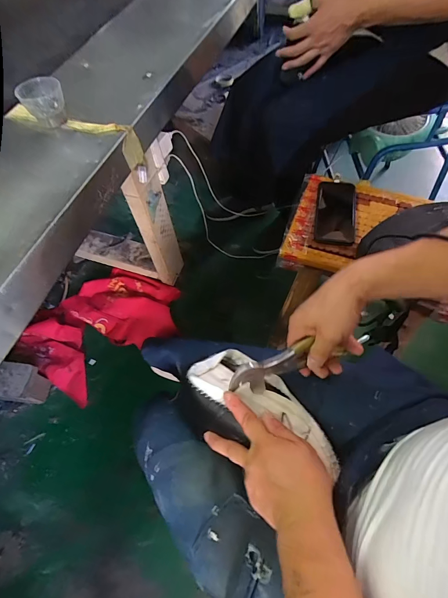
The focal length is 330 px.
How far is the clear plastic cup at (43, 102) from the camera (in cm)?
51.5
